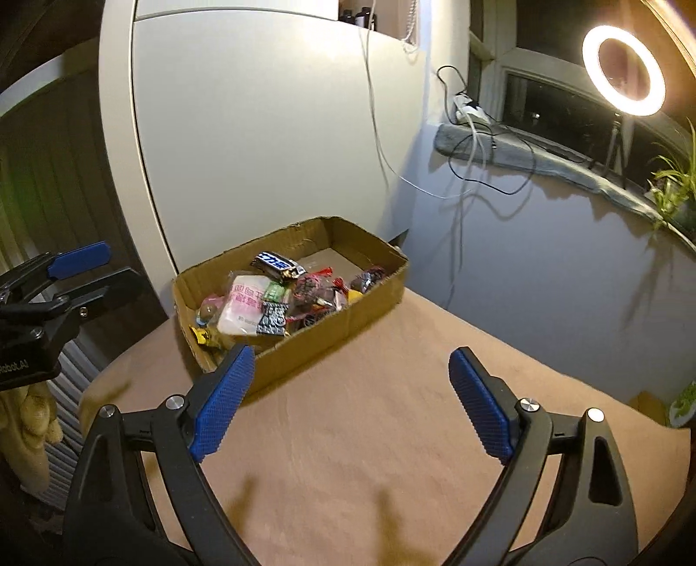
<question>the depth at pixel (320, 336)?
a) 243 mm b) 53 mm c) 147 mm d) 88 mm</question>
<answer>a)</answer>
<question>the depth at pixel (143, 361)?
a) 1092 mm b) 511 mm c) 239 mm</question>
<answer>c)</answer>
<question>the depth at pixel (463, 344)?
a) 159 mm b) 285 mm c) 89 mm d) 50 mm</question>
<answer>b)</answer>
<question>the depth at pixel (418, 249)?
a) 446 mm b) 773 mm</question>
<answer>b)</answer>
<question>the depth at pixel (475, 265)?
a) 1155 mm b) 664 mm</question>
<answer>b)</answer>
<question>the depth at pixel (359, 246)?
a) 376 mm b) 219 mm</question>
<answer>a)</answer>
